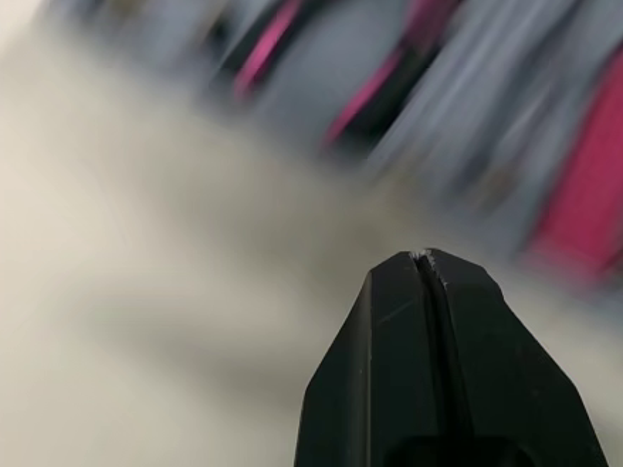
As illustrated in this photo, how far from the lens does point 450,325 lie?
0.068 metres

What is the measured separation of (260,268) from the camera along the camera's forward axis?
0.158 meters

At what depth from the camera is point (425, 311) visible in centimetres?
7.2

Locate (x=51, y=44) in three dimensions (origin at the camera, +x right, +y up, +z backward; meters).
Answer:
(-0.081, 0.060, -0.184)

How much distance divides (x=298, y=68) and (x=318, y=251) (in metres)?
0.061

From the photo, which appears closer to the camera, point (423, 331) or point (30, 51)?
point (423, 331)

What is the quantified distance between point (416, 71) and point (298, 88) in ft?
0.126

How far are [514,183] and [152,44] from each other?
4.76 inches

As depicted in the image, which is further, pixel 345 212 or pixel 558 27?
pixel 558 27

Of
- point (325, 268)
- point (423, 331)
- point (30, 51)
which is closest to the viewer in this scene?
point (423, 331)

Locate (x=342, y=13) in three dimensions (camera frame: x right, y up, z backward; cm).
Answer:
(1.1, 7.5, -18.9)

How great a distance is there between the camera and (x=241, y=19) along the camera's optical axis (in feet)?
0.617

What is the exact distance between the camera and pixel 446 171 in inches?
6.30

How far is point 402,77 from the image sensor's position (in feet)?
0.583

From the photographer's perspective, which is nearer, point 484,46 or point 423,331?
point 423,331

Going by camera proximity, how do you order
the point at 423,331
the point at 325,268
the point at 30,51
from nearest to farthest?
the point at 423,331 < the point at 325,268 < the point at 30,51

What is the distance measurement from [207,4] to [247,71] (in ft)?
0.105

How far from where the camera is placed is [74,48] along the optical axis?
0.596 feet

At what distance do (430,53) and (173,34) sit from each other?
0.083m

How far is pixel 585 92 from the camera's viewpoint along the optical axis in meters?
0.183

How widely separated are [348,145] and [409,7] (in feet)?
0.196

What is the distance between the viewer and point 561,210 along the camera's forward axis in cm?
15.8

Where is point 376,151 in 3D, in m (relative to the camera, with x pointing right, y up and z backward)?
(0.020, 0.025, -0.167)
